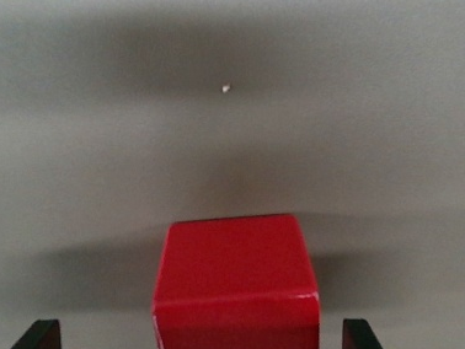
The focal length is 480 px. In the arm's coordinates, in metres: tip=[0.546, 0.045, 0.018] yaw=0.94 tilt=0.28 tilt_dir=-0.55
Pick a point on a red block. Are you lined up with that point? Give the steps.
Red block: pixel (235, 305)
Going straight down, the gripper lands at: (202, 330)
Gap right in the image: about 0.011 m
Gap up in the image: about 0.025 m
Image right, in the arm's axes = (cos(yaw), sin(yaw)) = (cos(0.94), sin(0.94)) = (0.590, 0.808)
Image up, in the arm's axes = (-sin(yaw), cos(yaw)) = (-0.808, 0.590)
Move = gap right * image right + gap up * image up = 0.011 * (0.590, 0.808) + 0.025 * (-0.808, 0.590) = (-0.014, 0.024) m
Goal = tip + move = (0.546, 0.045) + (-0.014, 0.024) = (0.532, 0.069) m
Distance to move = sqrt((-0.014)^2 + 0.024^2) = 0.028 m
Lined up (within 0.02 m)? 0.028 >= 0.02, so no
